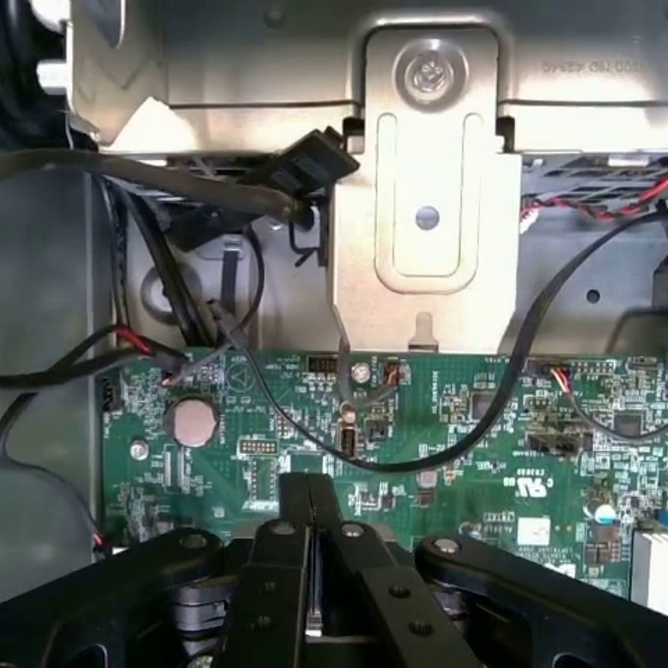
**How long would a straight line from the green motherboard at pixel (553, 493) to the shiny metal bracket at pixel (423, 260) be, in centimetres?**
14.5 cm

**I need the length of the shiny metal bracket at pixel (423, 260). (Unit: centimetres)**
8.1 cm

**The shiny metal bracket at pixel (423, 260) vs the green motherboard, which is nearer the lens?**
the shiny metal bracket

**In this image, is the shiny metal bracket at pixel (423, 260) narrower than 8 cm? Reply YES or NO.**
YES

